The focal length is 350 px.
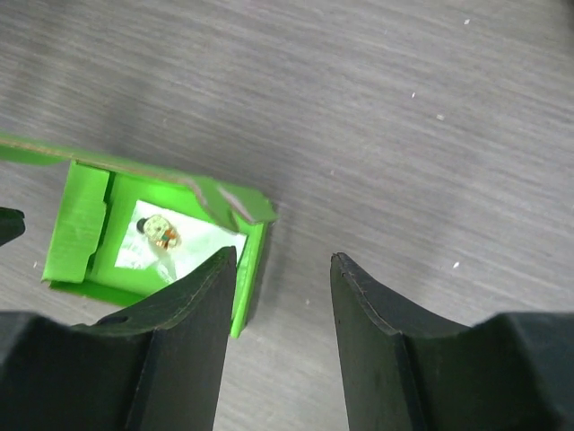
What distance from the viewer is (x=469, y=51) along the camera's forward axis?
21.7 centimetres

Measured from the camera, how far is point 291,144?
8.93 inches

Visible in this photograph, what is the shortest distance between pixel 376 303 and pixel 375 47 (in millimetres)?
193

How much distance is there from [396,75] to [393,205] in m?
0.08

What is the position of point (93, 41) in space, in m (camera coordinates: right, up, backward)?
(-0.142, 0.126, -0.253)

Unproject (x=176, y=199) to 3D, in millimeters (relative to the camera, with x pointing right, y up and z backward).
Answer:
(-74, 10, -231)

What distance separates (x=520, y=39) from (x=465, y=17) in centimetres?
3.6

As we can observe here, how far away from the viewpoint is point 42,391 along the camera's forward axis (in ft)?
0.12

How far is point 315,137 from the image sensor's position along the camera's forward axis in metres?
0.23

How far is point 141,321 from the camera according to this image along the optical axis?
0.234 ft

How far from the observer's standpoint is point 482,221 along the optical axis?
20.7 centimetres

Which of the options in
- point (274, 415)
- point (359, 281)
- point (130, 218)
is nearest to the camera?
point (359, 281)

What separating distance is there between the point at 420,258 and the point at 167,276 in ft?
0.51

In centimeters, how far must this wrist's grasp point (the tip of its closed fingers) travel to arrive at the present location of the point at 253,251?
6.3

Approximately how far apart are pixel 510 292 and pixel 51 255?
27.4 cm

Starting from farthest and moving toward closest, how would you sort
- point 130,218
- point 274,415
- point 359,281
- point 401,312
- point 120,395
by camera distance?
1. point 130,218
2. point 274,415
3. point 359,281
4. point 401,312
5. point 120,395

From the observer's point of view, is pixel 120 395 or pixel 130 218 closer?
pixel 120 395

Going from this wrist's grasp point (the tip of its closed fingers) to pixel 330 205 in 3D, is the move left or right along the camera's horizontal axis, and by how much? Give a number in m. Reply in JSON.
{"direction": "right", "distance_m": 0.029}

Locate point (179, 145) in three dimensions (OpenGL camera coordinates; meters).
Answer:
(-0.073, 0.047, -0.237)

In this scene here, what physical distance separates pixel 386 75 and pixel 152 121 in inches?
6.24

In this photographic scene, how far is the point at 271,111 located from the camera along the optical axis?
0.756 ft

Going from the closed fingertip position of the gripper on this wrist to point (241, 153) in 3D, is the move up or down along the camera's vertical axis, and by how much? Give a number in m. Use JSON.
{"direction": "up", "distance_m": 0.058}

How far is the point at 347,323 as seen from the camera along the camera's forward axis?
0.10 meters

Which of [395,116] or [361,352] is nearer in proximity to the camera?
[361,352]

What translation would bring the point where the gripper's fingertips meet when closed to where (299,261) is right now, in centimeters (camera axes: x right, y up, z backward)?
(0.9, -1.1, -7.0)

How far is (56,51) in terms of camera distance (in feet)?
0.84

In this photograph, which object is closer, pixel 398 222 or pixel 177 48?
pixel 398 222
